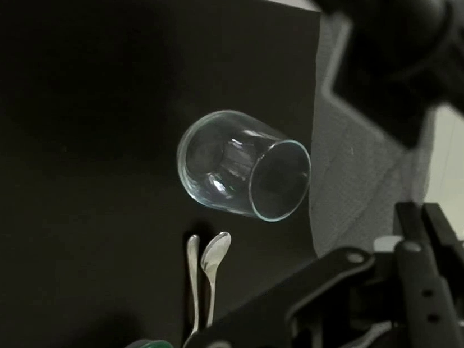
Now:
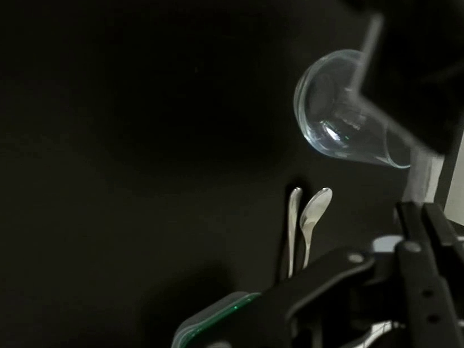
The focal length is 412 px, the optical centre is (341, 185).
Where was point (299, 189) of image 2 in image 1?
[195, 236]
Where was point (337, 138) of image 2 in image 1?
[222, 189]
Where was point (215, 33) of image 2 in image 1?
[82, 112]
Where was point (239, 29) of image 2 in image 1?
[108, 104]
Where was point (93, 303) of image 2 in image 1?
out of view
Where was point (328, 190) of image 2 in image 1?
[226, 234]
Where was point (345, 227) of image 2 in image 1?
[254, 260]
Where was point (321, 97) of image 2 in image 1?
[204, 152]
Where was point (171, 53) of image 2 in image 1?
[35, 137]
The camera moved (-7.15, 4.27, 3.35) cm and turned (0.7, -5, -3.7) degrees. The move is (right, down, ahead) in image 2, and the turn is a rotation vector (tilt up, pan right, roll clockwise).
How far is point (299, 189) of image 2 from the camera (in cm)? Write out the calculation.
Same point in image 1: (195, 236)
Lens distortion: small
Corrected for the turn = (195, 236) rotated by (-0.7, 5, 3.7) degrees = (231, 232)
Parallax in x = 231 - 299 = -68 px
Pixels from centre = 231 - 341 = -110 px
Depth = (focal length * move right - pixels from centre * move ahead) / parallax = (412 * (-7.15) - (-110) * 3.35) / (-68) = (-2945.8 - (-368.5)) / (-68) = -2577.3 / (-68) = 37.9 cm
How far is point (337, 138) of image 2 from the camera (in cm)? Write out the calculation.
Same point in image 1: (222, 189)
Lens distortion: small
Corrected for the turn = (222, 189) rotated by (-0.7, 5, 3.7) degrees = (260, 188)
Parallax in x = 260 - 337 = -77 px
Pixels from centre = 260 - 341 = -81 px
Depth = (focal length * move right - pixels from centre * move ahead) / parallax = (412 * (-7.15) - (-81) * 3.35) / (-77) = (-2945.8 - (-271.35)) / (-77) = -2674.45 / (-77) = 34.7 cm
